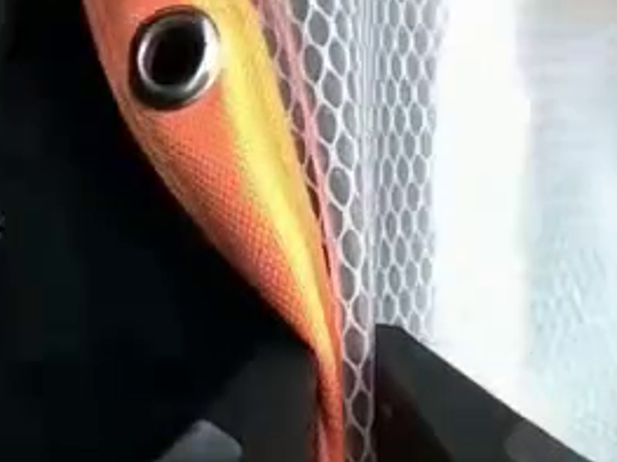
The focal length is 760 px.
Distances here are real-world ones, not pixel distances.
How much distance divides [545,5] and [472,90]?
22mm

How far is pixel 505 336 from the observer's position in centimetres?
14.3

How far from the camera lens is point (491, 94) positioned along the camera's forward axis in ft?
0.453

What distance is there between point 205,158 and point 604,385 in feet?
0.341

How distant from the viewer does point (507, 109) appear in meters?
0.141

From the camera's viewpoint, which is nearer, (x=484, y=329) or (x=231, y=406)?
(x=231, y=406)

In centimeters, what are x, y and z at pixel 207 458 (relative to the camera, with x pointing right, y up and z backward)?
(-0.9, -2.0, -6.6)

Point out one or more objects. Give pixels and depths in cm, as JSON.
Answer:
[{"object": "metal eyelet", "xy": [174, 52], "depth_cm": 9.2}]

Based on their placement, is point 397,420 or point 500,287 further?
point 500,287

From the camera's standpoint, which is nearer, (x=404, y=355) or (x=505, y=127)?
(x=404, y=355)

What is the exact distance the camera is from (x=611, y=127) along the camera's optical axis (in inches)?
5.93

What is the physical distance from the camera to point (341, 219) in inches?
3.95

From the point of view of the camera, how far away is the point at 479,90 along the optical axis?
13.7 centimetres

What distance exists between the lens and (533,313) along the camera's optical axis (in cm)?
14.7

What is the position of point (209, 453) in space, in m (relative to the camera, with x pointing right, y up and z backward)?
(-0.009, -0.020, -0.067)

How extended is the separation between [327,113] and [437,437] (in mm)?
45

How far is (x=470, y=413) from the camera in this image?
77 mm
